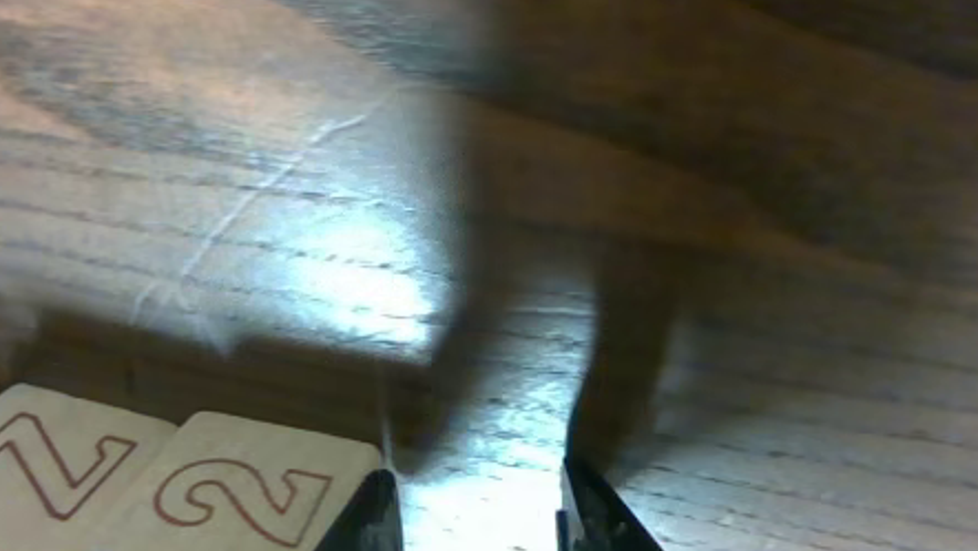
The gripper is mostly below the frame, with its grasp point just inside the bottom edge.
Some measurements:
Operator: distance from fingertips to the wooden cube at (209, 538)?
A: 0.05 m B: 0.03 m C: 0.01 m D: 0.02 m
Robot: B: 0.03 m
